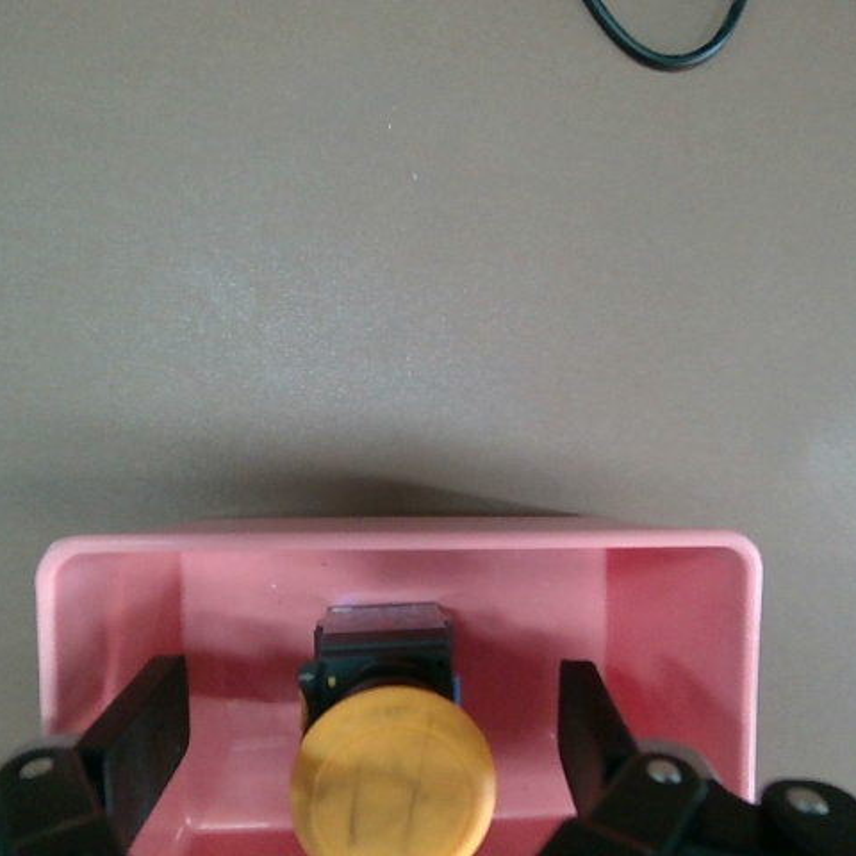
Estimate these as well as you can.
<question>What's the distance to the yellow button from the camera position?
(A) 0.52 metres
(B) 0.26 metres
(C) 0.06 metres
(D) 0.13 metres</question>
<answer>(D)</answer>
